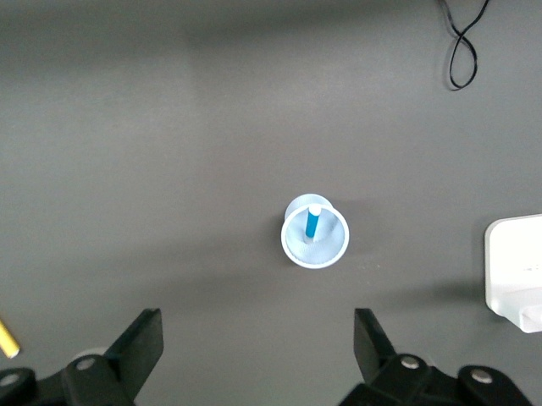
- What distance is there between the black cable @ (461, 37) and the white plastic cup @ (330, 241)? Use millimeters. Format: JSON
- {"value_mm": 351}
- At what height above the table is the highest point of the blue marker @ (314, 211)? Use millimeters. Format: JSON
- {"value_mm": 107}
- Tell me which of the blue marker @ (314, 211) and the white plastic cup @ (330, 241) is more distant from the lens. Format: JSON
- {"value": "white plastic cup"}
